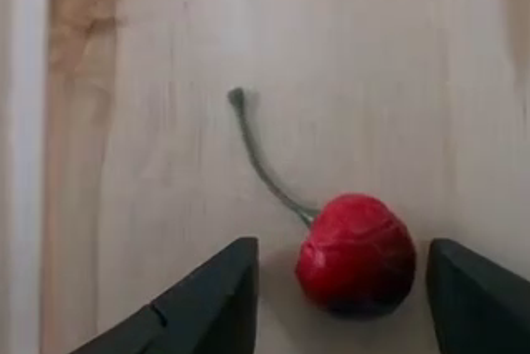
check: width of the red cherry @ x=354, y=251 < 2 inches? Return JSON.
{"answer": true}
